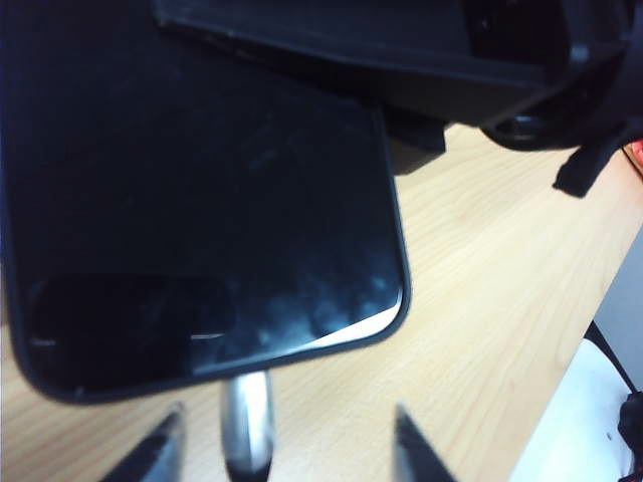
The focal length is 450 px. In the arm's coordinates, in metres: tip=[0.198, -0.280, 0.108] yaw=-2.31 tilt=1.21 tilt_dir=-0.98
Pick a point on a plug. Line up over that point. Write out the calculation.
Plug: at (249, 423)
Spot straight below the gripper: (284, 425)
Offset right in the picture: about -0.009 m
Offset up in the picture: about -0.001 m
Picture right, in the arm's axes = (cos(yaw), sin(yaw)) = (cos(-2.31), sin(-2.31)) = (-0.674, -0.739)
Picture up, in the arm's axes = (-sin(yaw), cos(yaw)) = (0.739, -0.674)
Move = offset right * picture right + offset up * picture up = -0.009 * (-0.674, -0.739) + (-0.001) * (0.739, -0.674) = (0.005, 0.007) m
Goal = tip + move = (0.198, -0.280) + (0.005, 0.007) = (0.203, -0.273) m
Length of the move = sqrt(0.005^2 + 0.007^2) = 0.009 m
Lined up before the move (within 0.02 m)? 0.009 < 0.02, so yes
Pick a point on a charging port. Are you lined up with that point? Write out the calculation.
Charging port: at (236, 369)
Spot straight below the gripper: (284, 425)
Offset right in the picture: about -0.014 m
Offset up in the picture: about 0.008 m
Picture right, in the arm's axes = (cos(yaw), sin(yaw)) = (cos(-2.31), sin(-2.31)) = (-0.674, -0.739)
Picture up, in the arm's axes = (-sin(yaw), cos(yaw)) = (0.739, -0.674)
Move = offset right * picture right + offset up * picture up = -0.014 * (-0.674, -0.739) + 0.008 * (0.739, -0.674) = (0.015, 0.005) m
Goal = tip + move = (0.198, -0.280) + (0.015, 0.005) = (0.213, -0.275) m
Length of the move = sqrt(0.015^2 + 0.005^2) = 0.016 m
Lined up (within 0.02 m)? 0.016 < 0.02, so yes
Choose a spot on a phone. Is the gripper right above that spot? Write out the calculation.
Phone: at (202, 191)
Spot straight below the gripper: (284, 425)
Offset right in the picture: about -0.032 m
Offset up in the picture: about 0.038 m
Picture right, in the arm's axes = (cos(yaw), sin(yaw)) = (cos(-2.31), sin(-2.31)) = (-0.674, -0.739)
Picture up, in the arm's axes = (-sin(yaw), cos(yaw)) = (0.739, -0.674)
Move = offset right * picture right + offset up * picture up = -0.032 * (-0.674, -0.739) + 0.038 * (0.739, -0.674) = (0.050, -0.002) m
Goal = tip + move = (0.198, -0.280) + (0.050, -0.002) = (0.248, -0.282) m
Length of the move = sqrt(0.050^2 + (-0.002)^2) = 0.050 m
Lined up (within 0.02 m)? 0.050 >= 0.02, so no
